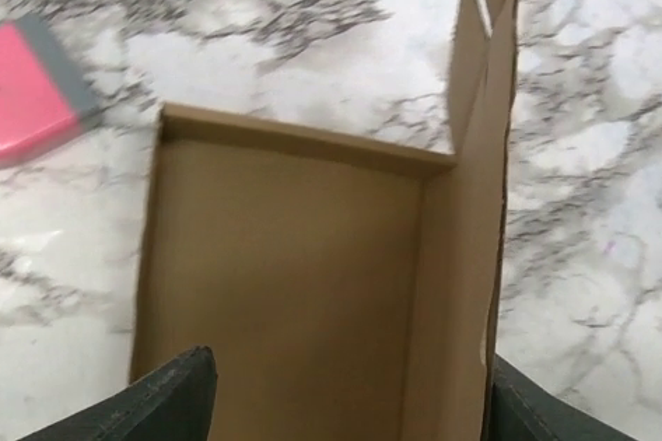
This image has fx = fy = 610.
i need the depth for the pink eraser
22.2 centimeters
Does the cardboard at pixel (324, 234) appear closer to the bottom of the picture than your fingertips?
no
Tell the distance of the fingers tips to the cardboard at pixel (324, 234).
14.6 centimeters
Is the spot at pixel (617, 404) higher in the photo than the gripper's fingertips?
no
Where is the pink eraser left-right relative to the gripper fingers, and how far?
12.4 centimeters left
